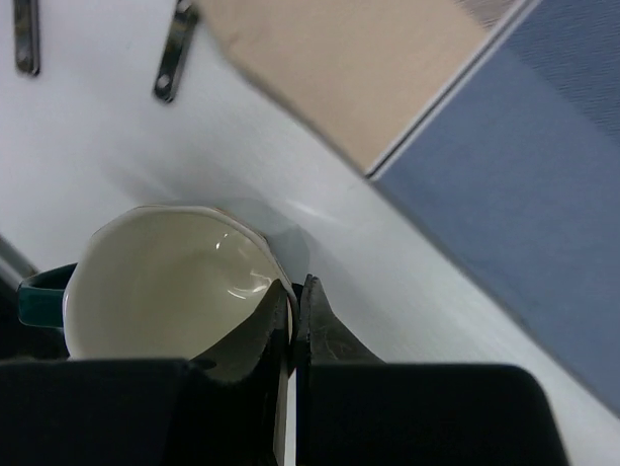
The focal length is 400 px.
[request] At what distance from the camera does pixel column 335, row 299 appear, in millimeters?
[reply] Depth: 252 millimeters.
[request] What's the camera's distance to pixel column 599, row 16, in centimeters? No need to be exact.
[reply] It's 22 centimeters away.
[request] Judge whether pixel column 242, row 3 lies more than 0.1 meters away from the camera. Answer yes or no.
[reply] Yes
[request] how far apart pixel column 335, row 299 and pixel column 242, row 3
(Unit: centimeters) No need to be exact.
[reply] Roughly 18 centimeters in a straight line.
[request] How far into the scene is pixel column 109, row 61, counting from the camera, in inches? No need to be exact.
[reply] The depth is 10 inches.
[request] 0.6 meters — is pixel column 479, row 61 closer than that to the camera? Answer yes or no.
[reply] Yes
